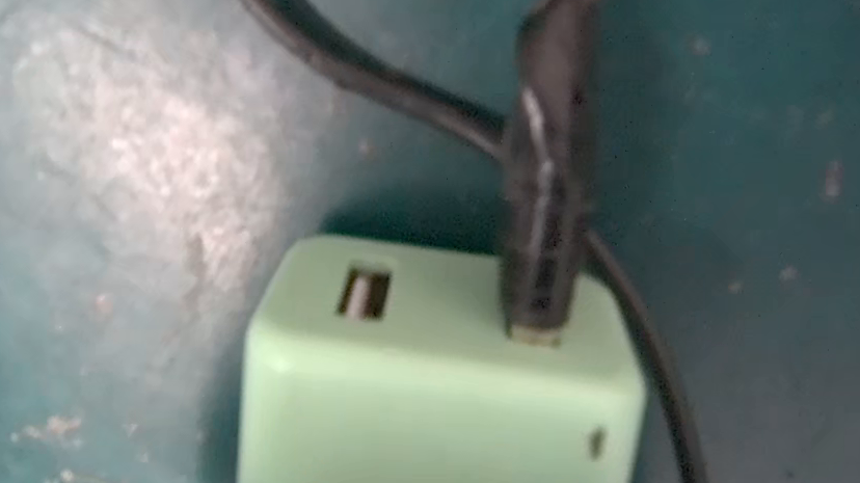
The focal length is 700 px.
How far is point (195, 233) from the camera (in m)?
0.095
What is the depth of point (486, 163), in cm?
8.8
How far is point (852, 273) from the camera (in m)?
0.086
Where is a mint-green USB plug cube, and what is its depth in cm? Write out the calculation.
Position in the image: (439, 450)
Opposite edges: (240, 414), (628, 482)
Apparent size = sqrt((628 - 240)**2 + (482 - 414)**2) = 394 px
Actual size ~ 3.9 cm
Depth = focal length * actual size / apparent size = 700 * 3.9 / 394 = 6.9 cm
